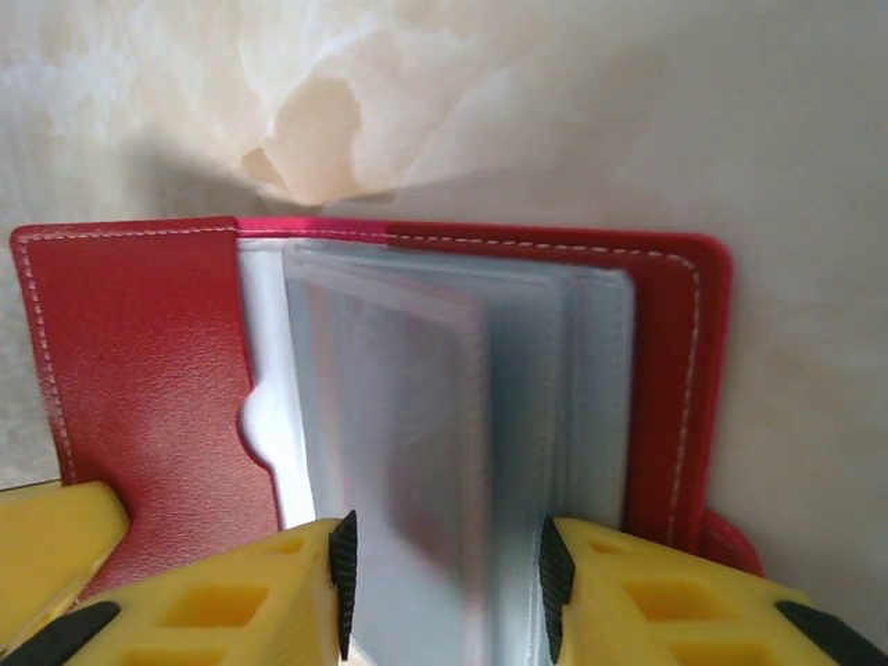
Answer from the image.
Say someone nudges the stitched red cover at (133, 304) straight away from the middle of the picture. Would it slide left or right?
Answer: left
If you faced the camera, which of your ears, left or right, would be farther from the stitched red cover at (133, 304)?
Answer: left
